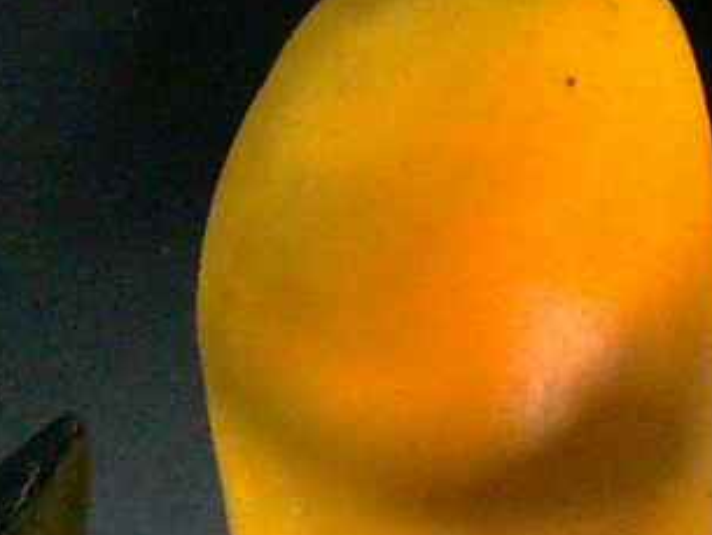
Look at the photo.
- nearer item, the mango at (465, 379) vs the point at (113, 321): the mango at (465, 379)
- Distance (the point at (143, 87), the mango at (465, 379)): 0.080 metres
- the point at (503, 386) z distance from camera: 0.082 metres
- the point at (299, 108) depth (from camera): 0.091 metres
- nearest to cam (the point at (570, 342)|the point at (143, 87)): the point at (570, 342)
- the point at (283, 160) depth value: 0.090 metres
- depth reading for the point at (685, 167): 0.088 metres
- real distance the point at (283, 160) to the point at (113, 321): 0.065 metres
